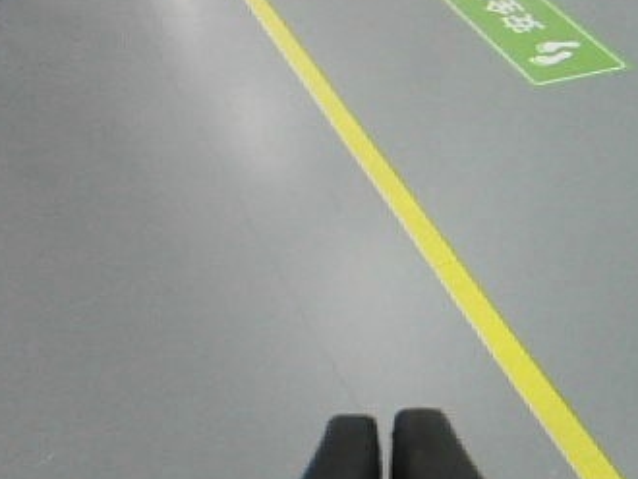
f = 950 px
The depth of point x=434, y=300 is 1.58m.
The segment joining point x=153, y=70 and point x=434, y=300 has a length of 0.98m.
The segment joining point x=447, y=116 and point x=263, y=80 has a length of 0.43m.
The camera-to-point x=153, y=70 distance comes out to 2.21m.
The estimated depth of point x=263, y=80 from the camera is 2.18m.
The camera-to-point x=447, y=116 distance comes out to 2.05m.
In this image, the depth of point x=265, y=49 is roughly 2.29m.
